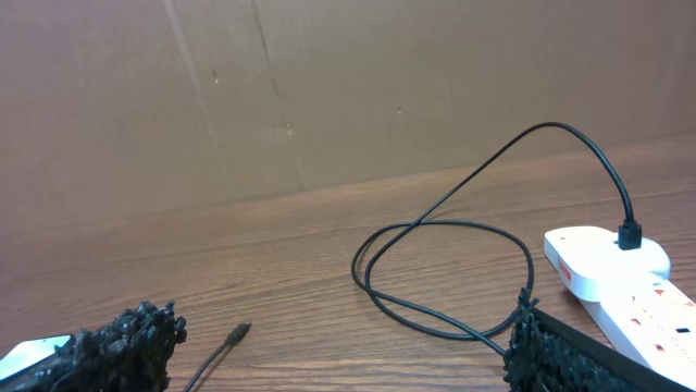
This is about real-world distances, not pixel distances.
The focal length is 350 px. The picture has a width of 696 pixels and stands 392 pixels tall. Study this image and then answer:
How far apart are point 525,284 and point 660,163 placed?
32.8cm

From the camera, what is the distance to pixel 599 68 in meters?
0.528

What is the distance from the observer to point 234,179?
0.671 metres

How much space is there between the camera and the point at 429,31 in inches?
20.97

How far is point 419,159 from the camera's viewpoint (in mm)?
617

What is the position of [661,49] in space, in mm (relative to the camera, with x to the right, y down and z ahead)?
(462, -211, 511)

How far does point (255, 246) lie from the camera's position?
0.516m

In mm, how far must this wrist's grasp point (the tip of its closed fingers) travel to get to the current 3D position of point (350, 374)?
231

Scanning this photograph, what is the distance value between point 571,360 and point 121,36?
72.8 cm

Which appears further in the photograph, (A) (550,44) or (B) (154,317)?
(A) (550,44)

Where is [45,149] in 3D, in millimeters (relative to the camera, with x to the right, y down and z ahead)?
(-590, -88, 688)

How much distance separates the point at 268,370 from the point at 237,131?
434mm

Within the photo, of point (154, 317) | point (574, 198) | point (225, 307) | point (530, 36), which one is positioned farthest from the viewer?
point (530, 36)

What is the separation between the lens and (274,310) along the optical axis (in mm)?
383

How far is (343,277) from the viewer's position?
1.347ft

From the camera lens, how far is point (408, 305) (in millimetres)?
348

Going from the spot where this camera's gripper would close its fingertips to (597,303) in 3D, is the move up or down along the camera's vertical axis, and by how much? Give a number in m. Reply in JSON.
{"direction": "down", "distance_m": 0.051}

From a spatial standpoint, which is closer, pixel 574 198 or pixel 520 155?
pixel 574 198

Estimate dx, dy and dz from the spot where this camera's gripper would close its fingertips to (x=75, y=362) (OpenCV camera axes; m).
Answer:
(-0.048, -0.005, -0.033)

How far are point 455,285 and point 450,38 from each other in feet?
1.232

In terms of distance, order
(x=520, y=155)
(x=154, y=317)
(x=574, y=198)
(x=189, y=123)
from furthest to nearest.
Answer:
(x=189, y=123) → (x=520, y=155) → (x=574, y=198) → (x=154, y=317)

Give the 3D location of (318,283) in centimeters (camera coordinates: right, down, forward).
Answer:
(-3.1, 10.3, 41.0)

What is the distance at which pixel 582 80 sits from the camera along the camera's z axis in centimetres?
53.8

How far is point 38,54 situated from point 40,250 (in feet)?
1.178

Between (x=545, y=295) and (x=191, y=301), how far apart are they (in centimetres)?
38.9

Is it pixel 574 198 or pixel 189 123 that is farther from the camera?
pixel 189 123

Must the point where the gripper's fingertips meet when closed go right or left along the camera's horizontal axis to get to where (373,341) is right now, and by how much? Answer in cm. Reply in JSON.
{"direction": "right", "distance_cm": 2.6}
